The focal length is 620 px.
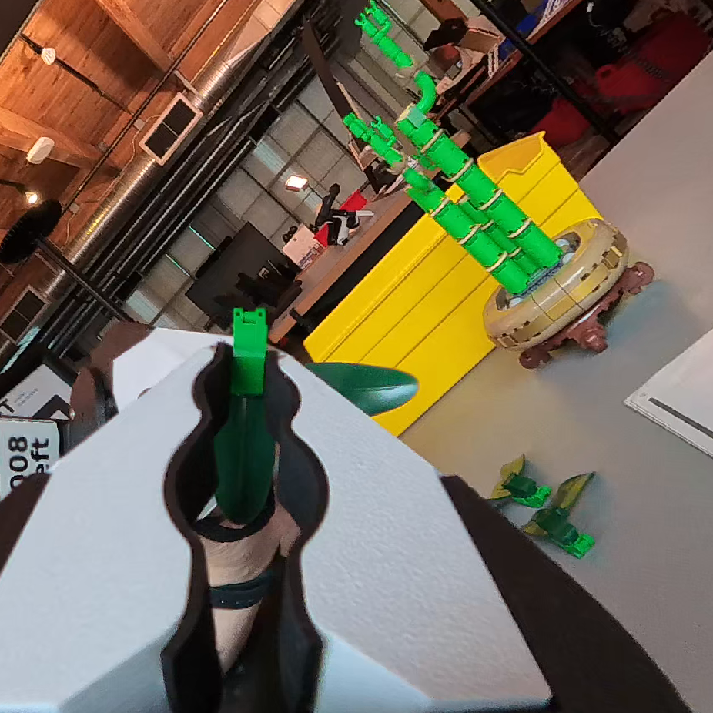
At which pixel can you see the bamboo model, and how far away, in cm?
(479,219), 43.5 cm

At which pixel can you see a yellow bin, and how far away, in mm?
(423, 307), 541 mm

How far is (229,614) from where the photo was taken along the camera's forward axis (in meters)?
0.365

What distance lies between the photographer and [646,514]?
0.276 metres

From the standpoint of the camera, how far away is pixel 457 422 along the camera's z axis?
0.502 m

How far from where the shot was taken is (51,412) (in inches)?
33.05

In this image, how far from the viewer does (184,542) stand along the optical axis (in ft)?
0.256

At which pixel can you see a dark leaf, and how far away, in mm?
(366,387), 155 mm

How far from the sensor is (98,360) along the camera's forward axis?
0.247m

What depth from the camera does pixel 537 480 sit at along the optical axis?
356mm

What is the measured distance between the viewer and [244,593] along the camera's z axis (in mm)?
278

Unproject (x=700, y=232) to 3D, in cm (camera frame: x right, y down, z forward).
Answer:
(21.0, -7.3, 44.5)
